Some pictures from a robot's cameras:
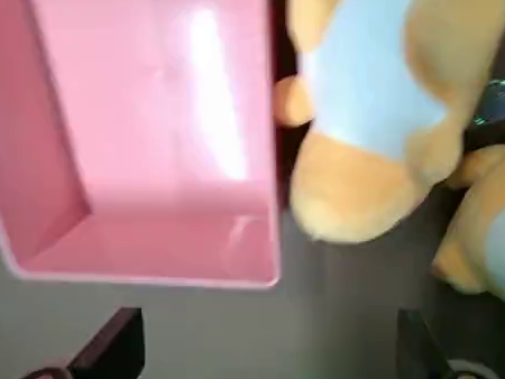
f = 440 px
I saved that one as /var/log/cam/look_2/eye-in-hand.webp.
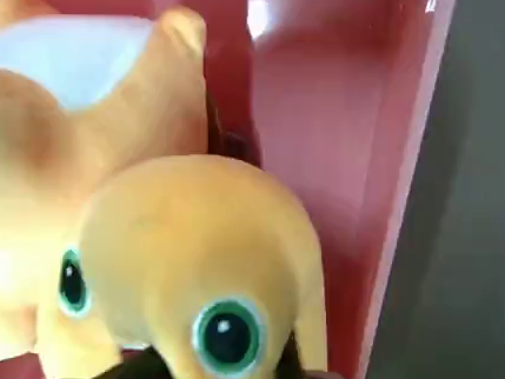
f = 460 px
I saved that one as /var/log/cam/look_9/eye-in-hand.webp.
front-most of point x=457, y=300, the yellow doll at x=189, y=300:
the yellow doll at x=189, y=300
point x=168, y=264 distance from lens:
12 centimetres
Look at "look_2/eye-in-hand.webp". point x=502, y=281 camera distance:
33 centimetres
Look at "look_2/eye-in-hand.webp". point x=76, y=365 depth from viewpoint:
11 centimetres
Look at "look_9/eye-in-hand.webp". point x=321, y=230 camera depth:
29 centimetres
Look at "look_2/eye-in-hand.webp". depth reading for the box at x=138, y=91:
41 centimetres
